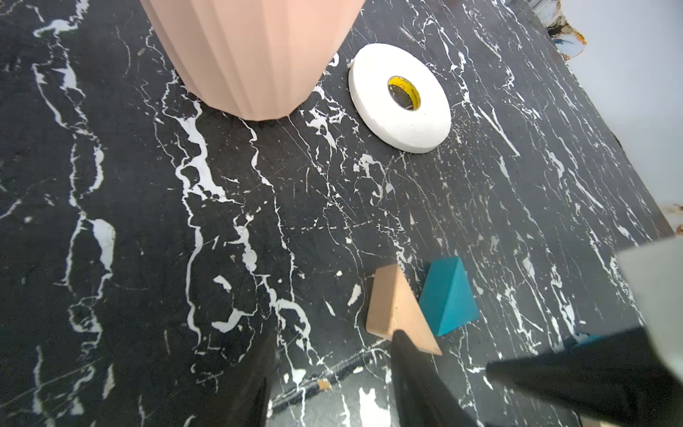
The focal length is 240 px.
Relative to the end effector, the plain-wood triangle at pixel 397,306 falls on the right.
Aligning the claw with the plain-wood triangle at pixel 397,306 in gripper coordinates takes 4 cm to the right and 3 cm down.
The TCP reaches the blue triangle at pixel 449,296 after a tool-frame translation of 8 cm to the right, 3 cm down and 5 cm forward.
